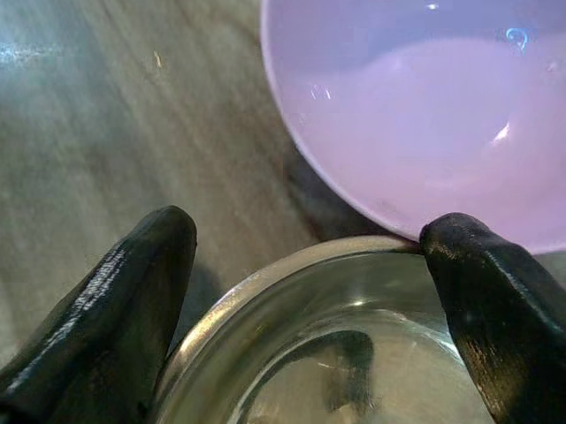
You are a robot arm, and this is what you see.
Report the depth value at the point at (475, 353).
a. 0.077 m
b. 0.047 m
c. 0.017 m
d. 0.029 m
a.
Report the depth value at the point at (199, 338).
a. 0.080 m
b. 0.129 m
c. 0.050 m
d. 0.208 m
a.
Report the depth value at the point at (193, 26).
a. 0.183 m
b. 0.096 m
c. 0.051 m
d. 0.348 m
a.
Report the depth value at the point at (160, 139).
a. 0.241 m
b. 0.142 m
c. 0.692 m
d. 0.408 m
b.
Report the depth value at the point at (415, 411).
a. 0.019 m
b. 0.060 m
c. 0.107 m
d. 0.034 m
c.
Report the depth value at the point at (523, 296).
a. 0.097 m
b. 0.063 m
b.
